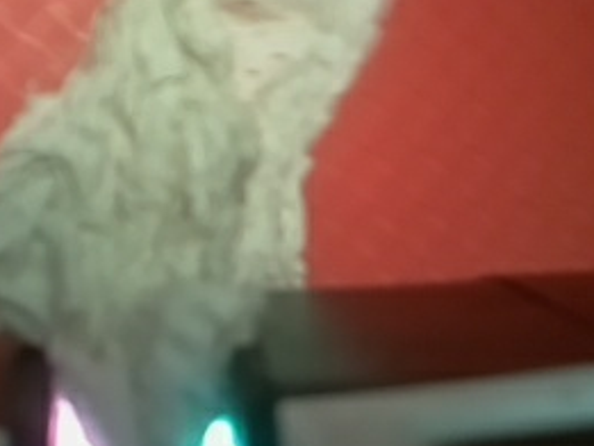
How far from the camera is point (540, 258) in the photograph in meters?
0.178

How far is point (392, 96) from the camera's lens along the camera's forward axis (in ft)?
0.546

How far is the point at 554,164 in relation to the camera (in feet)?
0.585

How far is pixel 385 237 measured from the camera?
0.167 metres

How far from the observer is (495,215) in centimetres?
17.5

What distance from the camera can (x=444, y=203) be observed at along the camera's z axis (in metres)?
0.171

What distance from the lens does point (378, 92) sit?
0.165 metres

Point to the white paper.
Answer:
(176, 162)

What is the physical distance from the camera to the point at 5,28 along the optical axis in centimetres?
14.1
